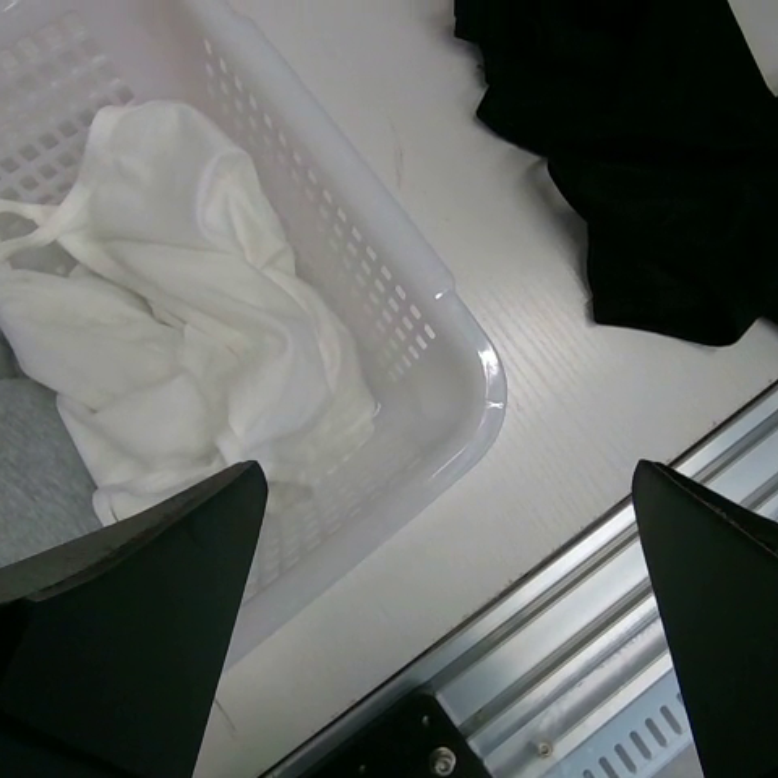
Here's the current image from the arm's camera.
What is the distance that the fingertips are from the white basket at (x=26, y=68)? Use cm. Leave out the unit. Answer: 26.8
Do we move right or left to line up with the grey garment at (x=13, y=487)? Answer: left
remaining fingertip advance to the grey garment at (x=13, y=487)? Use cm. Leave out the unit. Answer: 5.4
